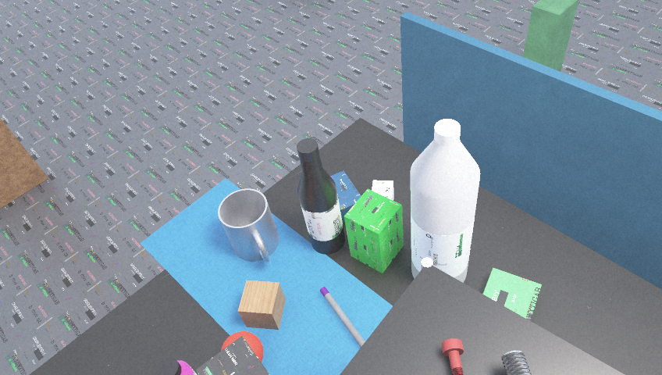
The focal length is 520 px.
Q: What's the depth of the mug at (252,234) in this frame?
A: In this image, the depth of the mug at (252,234) is roughly 32.9 in.
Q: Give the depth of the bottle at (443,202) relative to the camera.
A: The z-distance from the camera to the bottle at (443,202) is 25.2 in.
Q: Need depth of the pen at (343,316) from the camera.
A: The pen at (343,316) lies at roughly 31.1 in from the camera.
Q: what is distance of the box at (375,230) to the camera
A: Along the camera's viewing axis, the box at (375,230) is 30.2 in out.
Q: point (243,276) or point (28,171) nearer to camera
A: Of point (28,171) and point (243,276), the one nearer the lens is point (243,276).
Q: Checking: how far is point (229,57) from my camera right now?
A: In this image, the depth of point (229,57) is roughly 109.1 in.
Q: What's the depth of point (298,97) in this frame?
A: Point (298,97) is at a depth of 97.5 in.
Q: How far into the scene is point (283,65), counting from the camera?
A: The distance between the lens and point (283,65) is 104.8 in.
